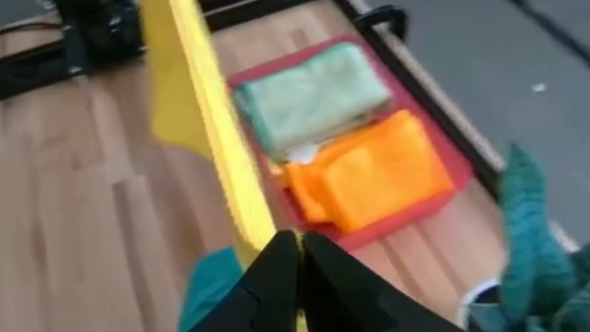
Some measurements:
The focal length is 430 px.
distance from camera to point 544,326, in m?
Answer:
0.305 meters.
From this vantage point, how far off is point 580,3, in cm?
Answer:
204.0 centimeters.
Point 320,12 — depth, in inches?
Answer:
27.3 inches.
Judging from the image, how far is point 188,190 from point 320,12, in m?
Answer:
0.372 meters.
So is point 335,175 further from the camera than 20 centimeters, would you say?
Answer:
Yes.
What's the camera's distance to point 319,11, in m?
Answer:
0.697 meters.
